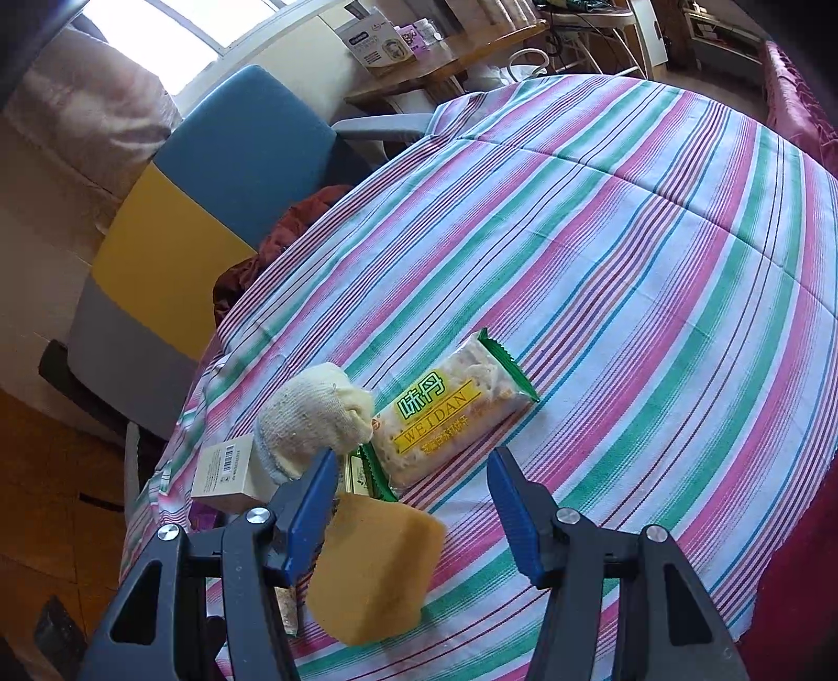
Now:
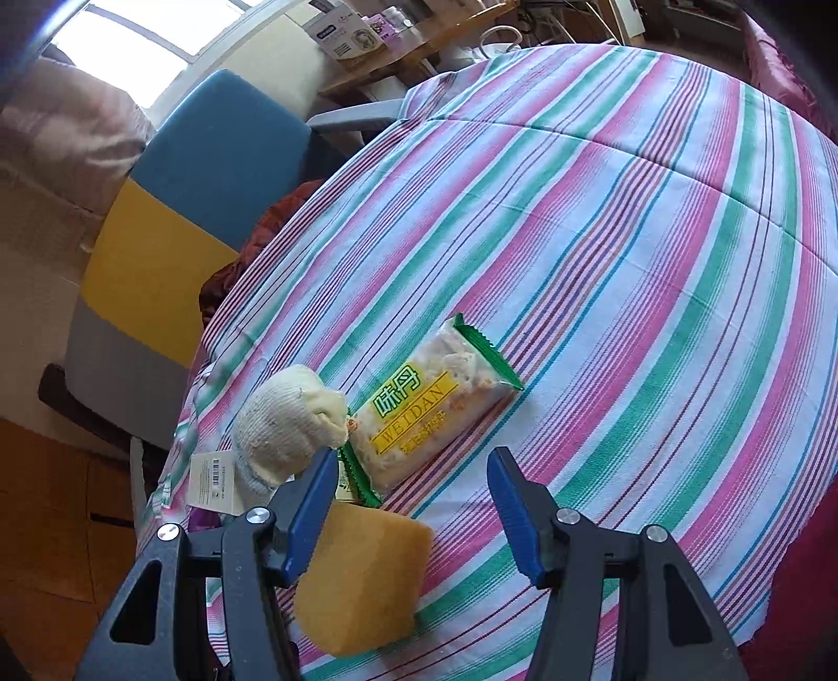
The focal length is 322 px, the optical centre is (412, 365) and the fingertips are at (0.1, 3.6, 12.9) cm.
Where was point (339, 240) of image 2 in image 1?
[365, 247]
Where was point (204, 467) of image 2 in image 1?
[215, 456]
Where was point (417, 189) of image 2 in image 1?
[445, 206]
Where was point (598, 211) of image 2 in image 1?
[615, 244]
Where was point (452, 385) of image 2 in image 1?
[475, 393]
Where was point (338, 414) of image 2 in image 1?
[367, 411]
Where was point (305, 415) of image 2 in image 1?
[336, 411]
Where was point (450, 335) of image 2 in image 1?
[475, 347]
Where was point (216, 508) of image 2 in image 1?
[223, 494]
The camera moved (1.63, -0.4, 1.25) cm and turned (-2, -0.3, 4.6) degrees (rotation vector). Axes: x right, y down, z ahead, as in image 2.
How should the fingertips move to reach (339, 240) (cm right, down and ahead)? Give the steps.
Match in image 1: (365, 247)
Lens distortion: too large to triangulate
Estimated depth ≈ 30.4 cm
Right of the camera ≈ -7.4 cm
Down from the camera ≈ -12.7 cm
From the fingertips = (right, down, depth) - fingertips = (-7.4, -12.7, 30.4) - (0.1, 3.6, 12.9) = (-7.5, -16.3, 17.5) cm
Is that point where the fingertips would close? no
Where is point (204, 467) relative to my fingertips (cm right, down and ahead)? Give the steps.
Match in image 1: (215, 456)
Lens distortion: too large to triangulate
Estimated depth ≈ 22.4 cm
Right of the camera ≈ -17.8 cm
Down from the camera ≈ 8.7 cm
From the fingertips = (right, down, depth) - fingertips = (-17.8, 8.7, 22.4) - (0.1, 3.6, 12.9) = (-17.9, 5.1, 9.5) cm
Is that point where the fingertips would close? no
